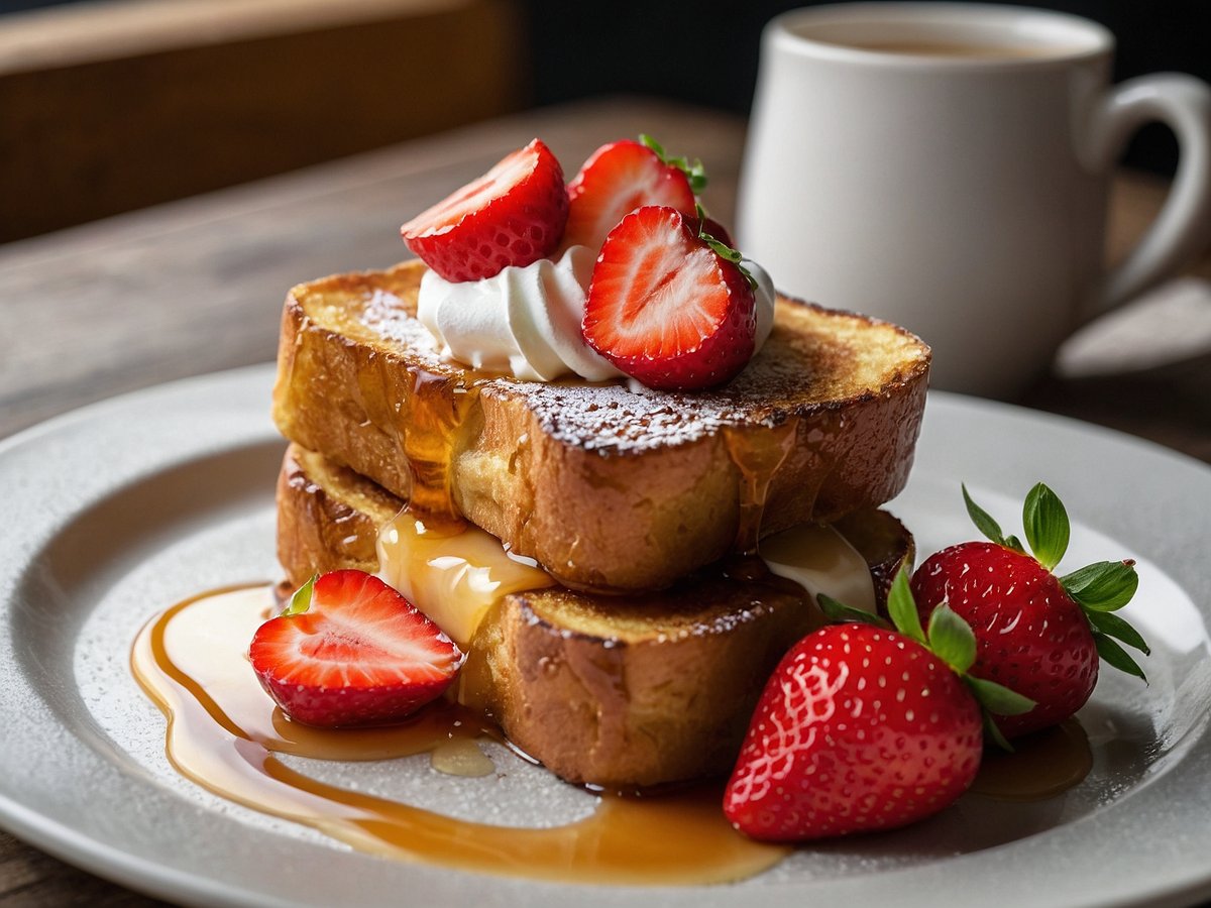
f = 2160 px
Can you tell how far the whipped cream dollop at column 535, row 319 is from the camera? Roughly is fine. 38 cm
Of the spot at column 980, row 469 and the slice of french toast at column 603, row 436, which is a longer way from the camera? The spot at column 980, row 469
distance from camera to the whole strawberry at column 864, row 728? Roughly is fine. 32 cm
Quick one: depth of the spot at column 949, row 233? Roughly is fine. 49 cm
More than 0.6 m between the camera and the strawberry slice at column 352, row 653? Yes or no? No
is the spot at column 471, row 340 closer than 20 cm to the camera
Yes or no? No
